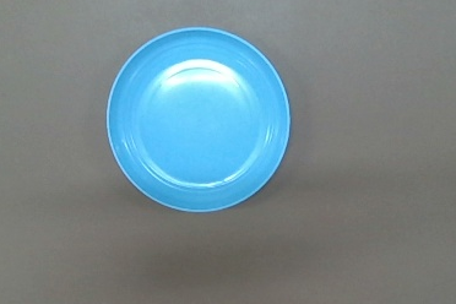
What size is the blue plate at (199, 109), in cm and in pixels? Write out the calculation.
Physical size ≈ 19.6 cm
Edges: (197, 28), (197, 211)
Size in the image = 211 − 28 = 183 px
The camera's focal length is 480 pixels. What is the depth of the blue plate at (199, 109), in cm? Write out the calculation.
Depth = focal length × physical size ÷ size in the image = 480 × 19.6 ÷ 183 = 51.4 cm
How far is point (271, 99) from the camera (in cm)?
50.9
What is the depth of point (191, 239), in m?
0.564
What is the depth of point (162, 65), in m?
0.510
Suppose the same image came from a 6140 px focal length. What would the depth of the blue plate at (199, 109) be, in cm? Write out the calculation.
Depth = focal length × physical size ÷ size in the image = 6140 × 19.6 ÷ 183 = 657.6 cm
